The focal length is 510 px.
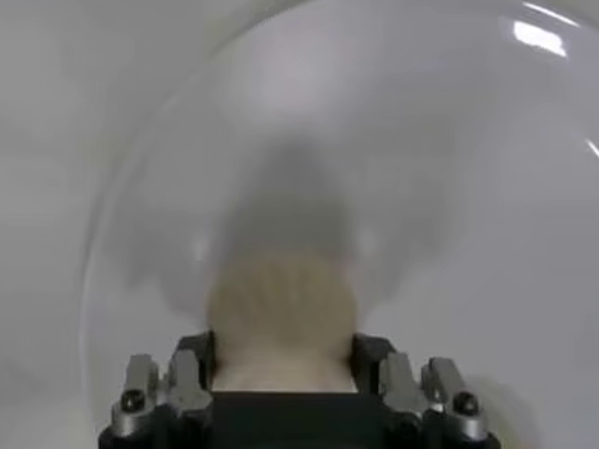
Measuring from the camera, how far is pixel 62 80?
0.239 metres

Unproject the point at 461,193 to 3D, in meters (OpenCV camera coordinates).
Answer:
(0.080, -0.015, 0.260)

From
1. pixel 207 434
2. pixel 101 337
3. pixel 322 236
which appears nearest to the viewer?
pixel 207 434

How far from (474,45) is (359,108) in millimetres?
63

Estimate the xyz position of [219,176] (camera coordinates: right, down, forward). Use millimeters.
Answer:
(-38, -22, 240)

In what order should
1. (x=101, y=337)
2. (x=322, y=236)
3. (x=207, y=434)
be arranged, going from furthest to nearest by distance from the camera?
(x=322, y=236), (x=101, y=337), (x=207, y=434)

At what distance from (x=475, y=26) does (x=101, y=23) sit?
0.182 metres

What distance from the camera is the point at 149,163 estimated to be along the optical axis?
22.9cm

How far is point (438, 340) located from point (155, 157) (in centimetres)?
16.4

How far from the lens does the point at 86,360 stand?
0.225 metres

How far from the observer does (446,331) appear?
25.8 cm

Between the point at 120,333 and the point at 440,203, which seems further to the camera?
the point at 440,203

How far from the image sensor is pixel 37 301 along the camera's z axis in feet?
0.766

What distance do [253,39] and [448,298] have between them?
0.157m

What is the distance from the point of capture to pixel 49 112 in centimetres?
23.8

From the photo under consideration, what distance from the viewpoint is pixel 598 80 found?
26.1 cm

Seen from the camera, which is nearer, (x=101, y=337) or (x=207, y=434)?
(x=207, y=434)

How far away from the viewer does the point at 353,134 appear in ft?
0.825

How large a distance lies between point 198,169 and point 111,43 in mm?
78

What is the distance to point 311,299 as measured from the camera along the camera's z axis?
231mm

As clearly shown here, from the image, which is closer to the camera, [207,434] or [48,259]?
[207,434]

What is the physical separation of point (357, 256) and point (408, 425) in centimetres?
11.1

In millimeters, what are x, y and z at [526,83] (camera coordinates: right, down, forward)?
(111, -69, 260)
